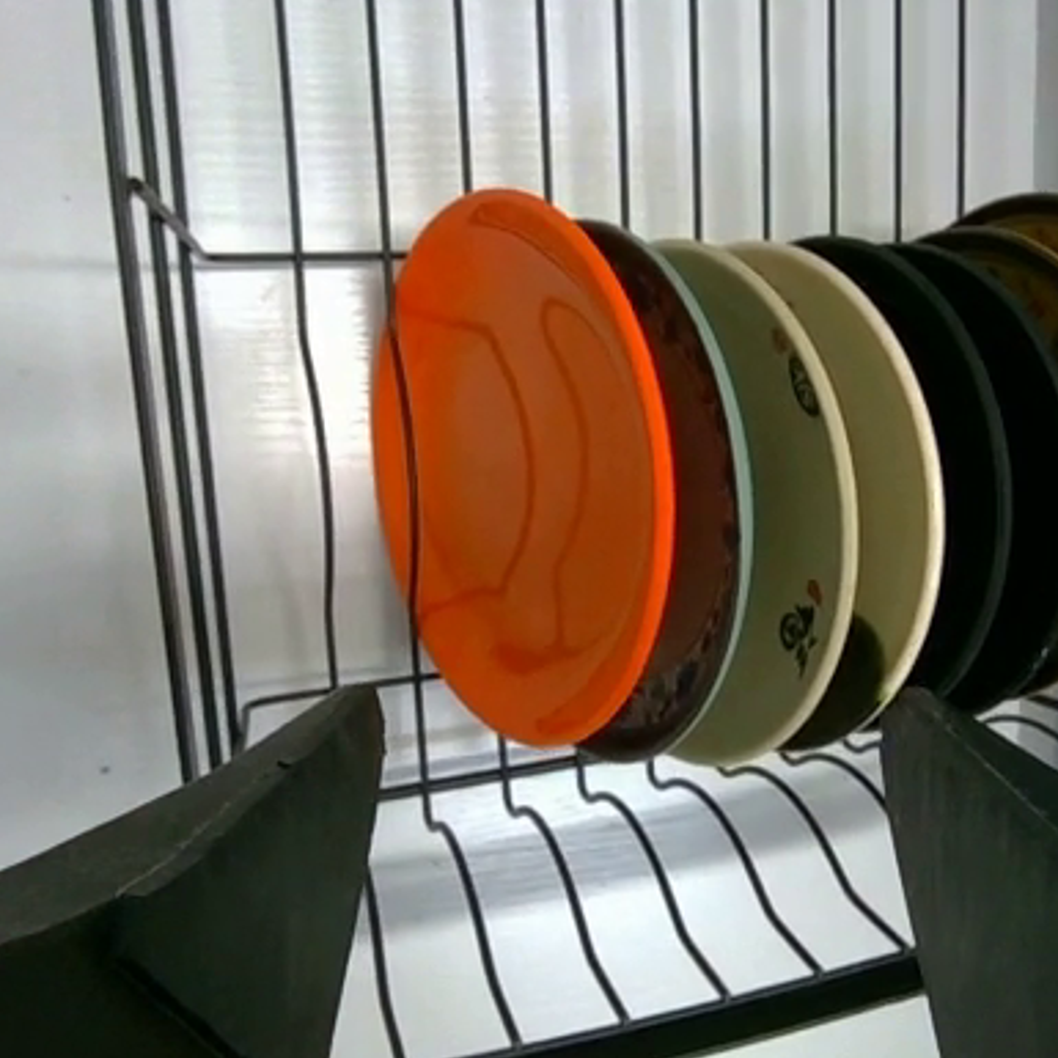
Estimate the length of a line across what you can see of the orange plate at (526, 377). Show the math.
True size ≈ 14.1 cm
Opposite edges: (522, 193), (522, 740)
Apparent size = 740 − 193 = 547 px
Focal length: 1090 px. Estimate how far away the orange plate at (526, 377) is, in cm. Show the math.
Distance = focal length × true size ÷ apparent size = 1090 × 14.1 ÷ 547 = 28.1 cm
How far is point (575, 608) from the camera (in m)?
0.283
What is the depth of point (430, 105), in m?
0.339
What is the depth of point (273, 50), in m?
0.321
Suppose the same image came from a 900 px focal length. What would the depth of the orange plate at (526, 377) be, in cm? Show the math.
Distance = focal length × true size ÷ apparent size = 900 × 14.1 ÷ 547 = 23.2 cm
